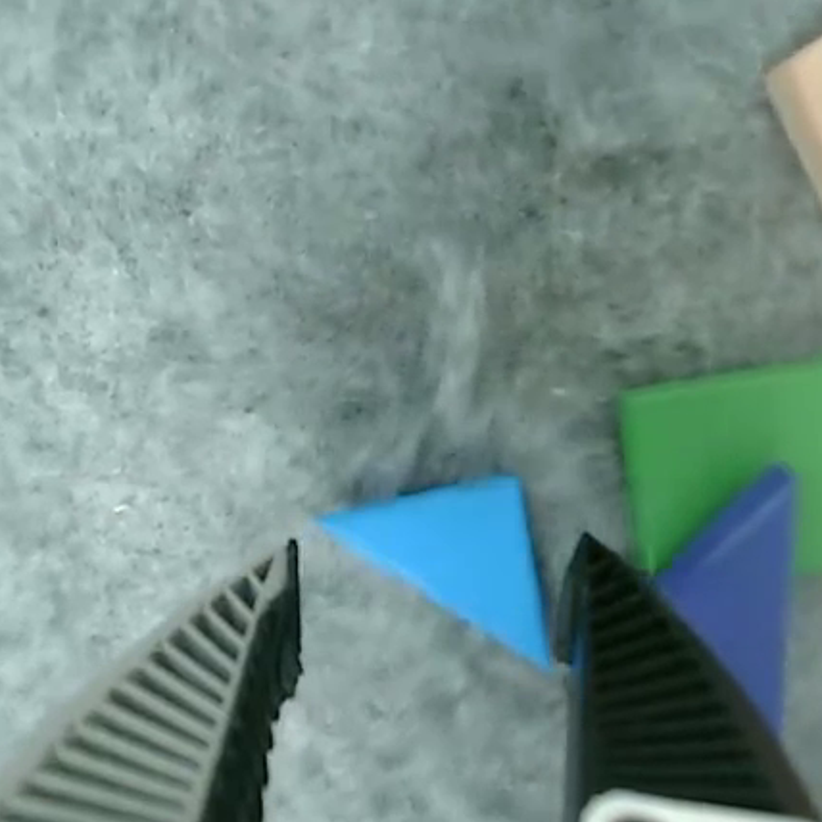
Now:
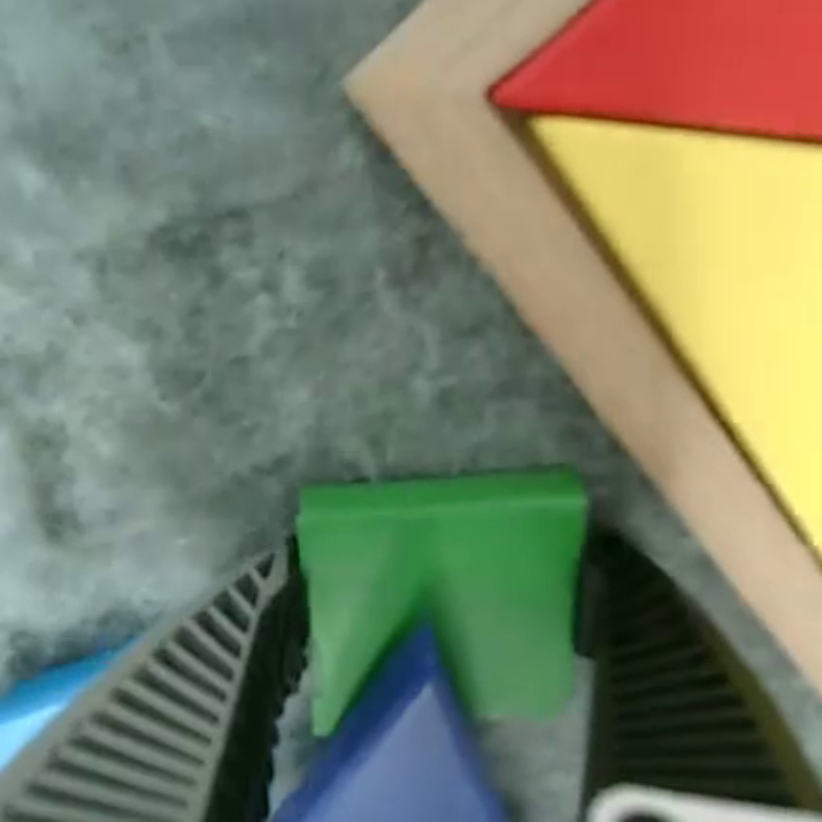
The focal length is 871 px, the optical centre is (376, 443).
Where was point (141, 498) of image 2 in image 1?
[533, 360]
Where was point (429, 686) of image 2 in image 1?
[765, 511]
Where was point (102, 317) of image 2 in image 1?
[549, 214]
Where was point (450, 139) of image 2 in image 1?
out of view
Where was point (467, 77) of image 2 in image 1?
out of view
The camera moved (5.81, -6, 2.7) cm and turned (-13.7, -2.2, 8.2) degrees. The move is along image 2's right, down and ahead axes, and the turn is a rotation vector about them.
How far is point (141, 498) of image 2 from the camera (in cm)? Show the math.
Same point in image 1: (533, 360)
Lens distortion: small
Corrected for the turn = (533, 360) rotated by (13.7, 2.2, -8.2) degrees = (548, 114)
Shift in x = 548 − 141 = 407 px
Pixels from centre = 548 − 376 = 172 px
Depth = (focal length × move right − pixels from centre × move ahead) ÷ shift = (871 × 5.81 − 172 × 2.7) ÷ 407 = (5060.51 − 464.4) ÷ 407 = 4596.11 ÷ 407 = 11.3 cm
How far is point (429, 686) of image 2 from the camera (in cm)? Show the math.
Same point in image 1: (765, 511)
Lens distortion: small
Corrected for the turn = (765, 511) rotated by (13.7, 2.2, -8.2) degrees = (804, 240)
Shift in y = 240 − 686 = -446 px
Pixels from centre = 240 − 443 = -203 px
Depth = (focal length × move down − pixels from centre × move ahead) ÷ shift = (871 × (-6) − (-203) × 2.7) ÷ (-446) = (-5226 − (-548.1)) ÷ (-446) = -4677.9 ÷ (-446) = 10.5 cm
